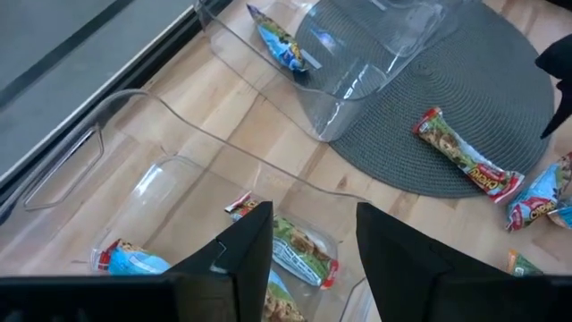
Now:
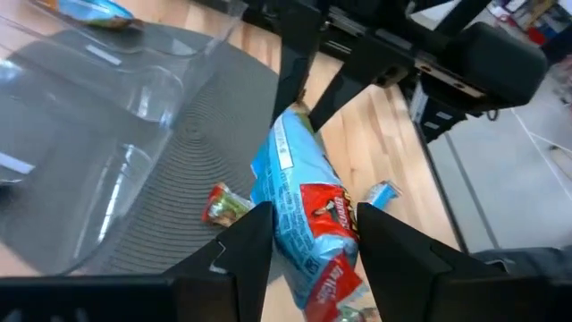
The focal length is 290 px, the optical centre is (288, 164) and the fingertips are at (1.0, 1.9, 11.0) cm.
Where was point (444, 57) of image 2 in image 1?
out of view
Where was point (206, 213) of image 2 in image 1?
[418, 127]
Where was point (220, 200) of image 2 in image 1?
[432, 120]
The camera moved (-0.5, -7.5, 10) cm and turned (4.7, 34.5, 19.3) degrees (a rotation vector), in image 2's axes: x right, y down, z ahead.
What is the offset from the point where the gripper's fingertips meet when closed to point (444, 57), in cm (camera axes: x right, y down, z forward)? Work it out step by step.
Same point in image 1: out of view, so can't triangulate
Estimated depth ≈ 15.4 cm
Right of the camera = (x - centre x) · depth / focal length = (444 - 288) · 15.4 / 290 = 8.3 cm
Down from the camera = (y - centre y) · depth / focal length = (57 - 164) · 15.4 / 290 = -5.7 cm
Offset = (right, down, depth) - fingertips = (8.3, -5.7, 15.4) - (1.0, 1.9, 11.0) = (7.3, -7.6, 4.4) cm
Between the fingers? no
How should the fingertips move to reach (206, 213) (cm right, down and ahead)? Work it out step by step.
Same point in image 1: (418, 127)
Lens distortion: small
Corrected for the turn = (418, 127) rotated by (-4.7, -34.5, -19.3) degrees = (224, 144)
Parallax in y = 144 - 213 = -69 px
Pixels from centre = 144 - 164 = -20 px
Depth = (focal length · move down - pixels from centre · move ahead) / parallax = (290 · (-7.5) - (-20) · 10) / (-69) = (-2175 - (-200)) / (-69) = -1975 / (-69) = 28.6 cm
Right of the camera = (x - centre x) · depth / focal length = (206 - 288) · 28.6 / 290 = -8.1 cm
Down from the camera = (y - centre y) · depth / focal length = (213 - 164) · 28.6 / 290 = 4.8 cm
Offset = (right, down, depth) - fingertips = (-8.1, 4.8, 28.6) - (1.0, 1.9, 11.0) = (-9.1, 2.9, 17.6) cm
Between the fingers? no
